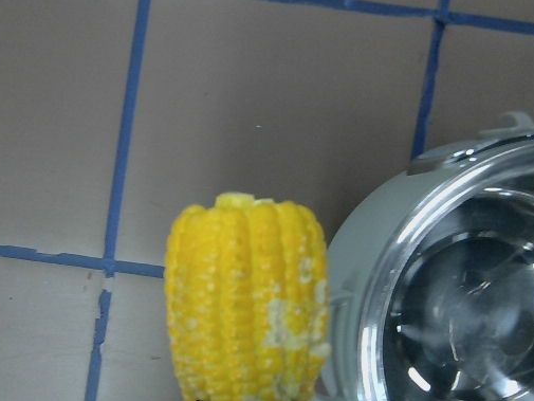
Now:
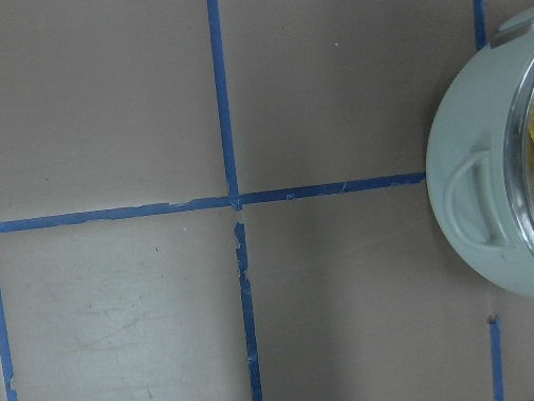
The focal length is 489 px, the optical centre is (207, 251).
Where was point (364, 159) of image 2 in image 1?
hidden
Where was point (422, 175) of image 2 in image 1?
hidden
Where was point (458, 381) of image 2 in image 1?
out of view
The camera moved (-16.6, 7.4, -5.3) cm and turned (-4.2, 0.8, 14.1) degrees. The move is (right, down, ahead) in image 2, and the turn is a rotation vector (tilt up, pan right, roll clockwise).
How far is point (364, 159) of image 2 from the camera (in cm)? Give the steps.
Match in image 1: hidden, so can't triangulate
Depth by eye ≈ 45.9 cm
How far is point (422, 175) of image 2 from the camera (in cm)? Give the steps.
Match in image 1: hidden, so can't triangulate
Depth by eye ≈ 46.1 cm
